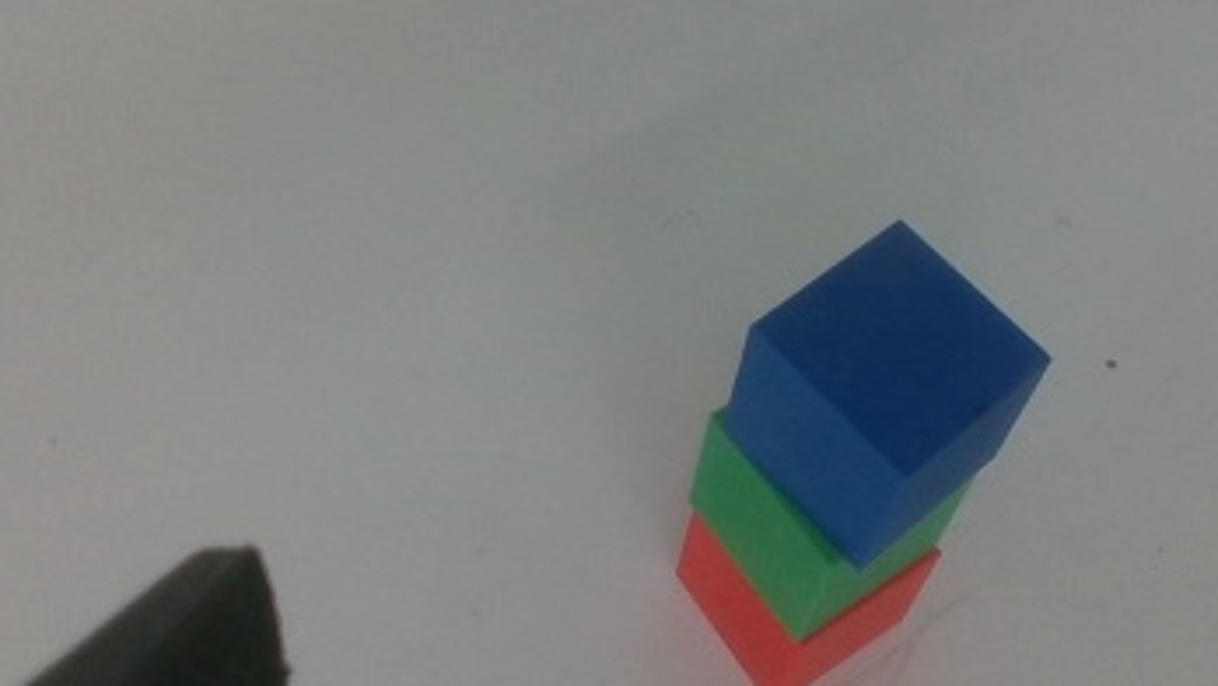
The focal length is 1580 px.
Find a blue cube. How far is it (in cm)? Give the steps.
Pixel: (890, 372)
Endpoints: (777, 487), (975, 289)
Span in the image = sqrt((975 - 777)^2 + (487 - 289)^2) = 280 px
Physical span: about 6.8 cm
Distance = focal length * physical span / span in the image = 1580 * 6.8 / 280 = 38.4 cm
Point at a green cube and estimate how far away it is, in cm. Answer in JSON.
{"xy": [806, 582], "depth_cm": 39.9}
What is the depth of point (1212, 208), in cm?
62.7
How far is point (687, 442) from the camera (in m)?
0.534
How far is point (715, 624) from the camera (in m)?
0.485
